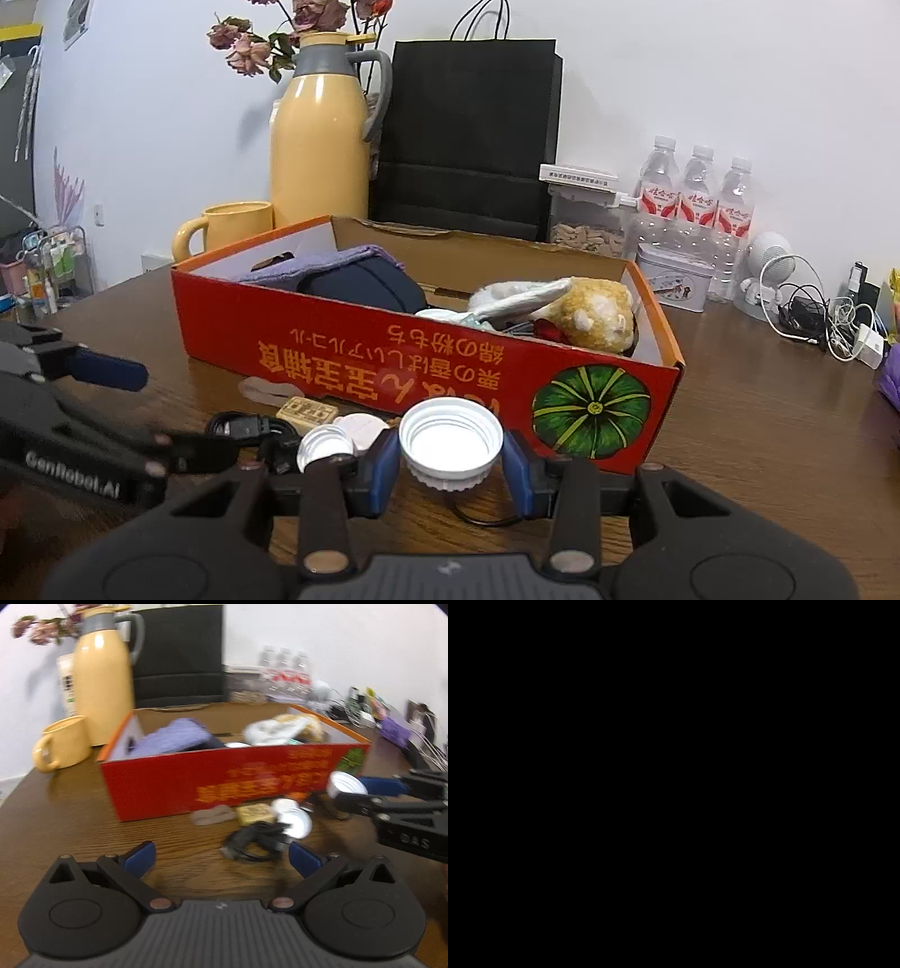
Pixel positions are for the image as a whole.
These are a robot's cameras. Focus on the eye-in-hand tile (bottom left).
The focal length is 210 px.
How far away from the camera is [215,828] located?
0.200m

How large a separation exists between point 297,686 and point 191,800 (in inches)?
23.78

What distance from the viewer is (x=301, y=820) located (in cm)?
18.8

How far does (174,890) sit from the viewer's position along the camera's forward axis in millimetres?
142

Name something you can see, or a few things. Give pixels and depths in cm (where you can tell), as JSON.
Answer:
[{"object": "beige strap", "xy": [213, 815], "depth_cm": 21.0}, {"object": "coiled black cable", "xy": [253, 842]}, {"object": "purple cloth", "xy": [174, 738], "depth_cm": 22.6}]

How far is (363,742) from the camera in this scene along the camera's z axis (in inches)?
9.65

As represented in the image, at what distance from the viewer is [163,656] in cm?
44.2

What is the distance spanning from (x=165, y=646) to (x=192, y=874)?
53.0cm

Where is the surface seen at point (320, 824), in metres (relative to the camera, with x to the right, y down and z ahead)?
(0.104, 0.035, 0.205)

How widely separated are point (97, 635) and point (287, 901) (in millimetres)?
493

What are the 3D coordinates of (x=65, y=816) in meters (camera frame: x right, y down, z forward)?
(-0.193, 0.031, 0.203)

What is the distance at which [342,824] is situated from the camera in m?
0.203

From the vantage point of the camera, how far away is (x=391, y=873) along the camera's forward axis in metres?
0.064

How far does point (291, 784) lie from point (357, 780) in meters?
0.076

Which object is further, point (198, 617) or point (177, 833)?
point (198, 617)

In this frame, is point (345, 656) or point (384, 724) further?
point (345, 656)

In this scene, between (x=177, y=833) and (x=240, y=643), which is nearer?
(x=177, y=833)

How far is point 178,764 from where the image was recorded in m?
0.176
